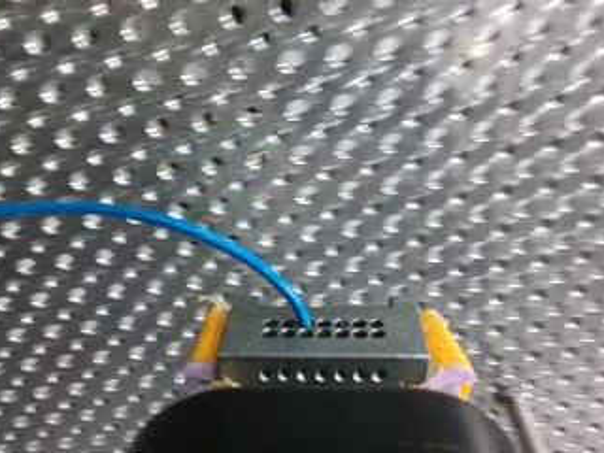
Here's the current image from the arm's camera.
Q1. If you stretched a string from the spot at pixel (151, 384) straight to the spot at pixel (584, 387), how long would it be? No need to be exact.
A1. roughly 244 millimeters

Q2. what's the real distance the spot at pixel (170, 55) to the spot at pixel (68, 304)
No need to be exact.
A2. roughly 139 millimeters

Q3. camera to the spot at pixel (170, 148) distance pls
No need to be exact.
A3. roughly 255 millimeters

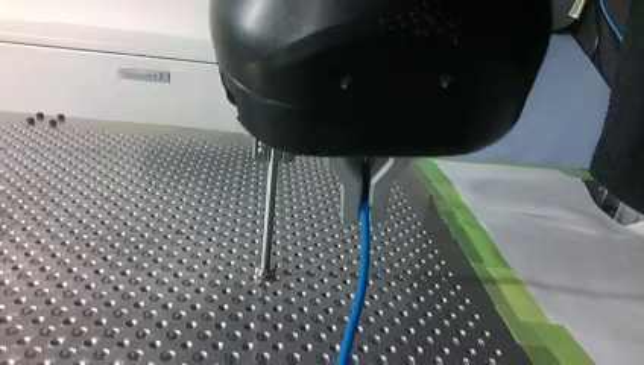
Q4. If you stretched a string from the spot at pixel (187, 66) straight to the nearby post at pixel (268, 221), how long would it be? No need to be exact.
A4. roughly 882 millimeters

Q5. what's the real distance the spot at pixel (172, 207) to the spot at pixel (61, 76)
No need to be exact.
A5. roughly 837 millimeters

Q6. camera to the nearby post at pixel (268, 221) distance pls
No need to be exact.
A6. roughly 371 millimeters

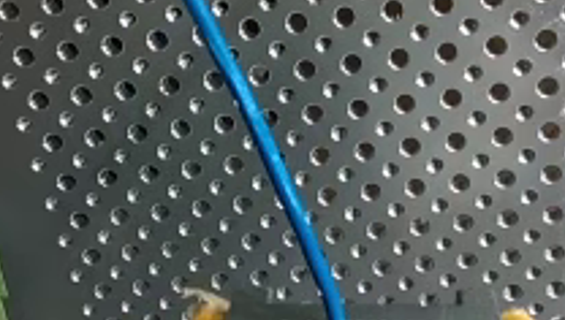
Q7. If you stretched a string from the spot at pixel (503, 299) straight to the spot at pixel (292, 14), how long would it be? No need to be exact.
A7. roughly 167 millimeters

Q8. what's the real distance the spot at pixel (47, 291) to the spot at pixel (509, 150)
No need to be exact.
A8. roughly 237 millimeters

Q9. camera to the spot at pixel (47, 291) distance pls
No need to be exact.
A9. roughly 418 millimeters

